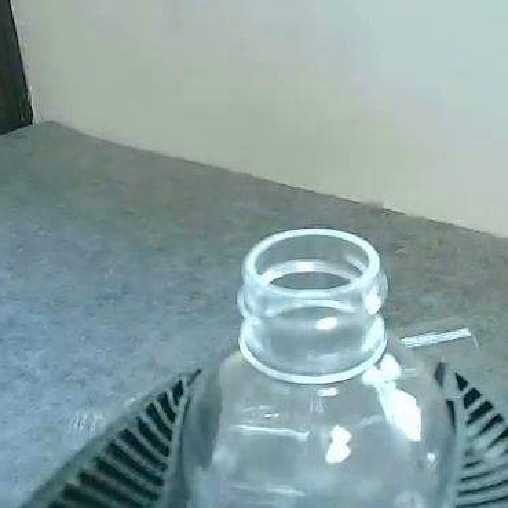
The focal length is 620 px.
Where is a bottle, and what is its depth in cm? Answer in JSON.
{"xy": [320, 428], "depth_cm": 10.0}
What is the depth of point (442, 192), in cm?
49.9
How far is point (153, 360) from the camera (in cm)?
35.5
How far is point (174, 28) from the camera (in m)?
0.586
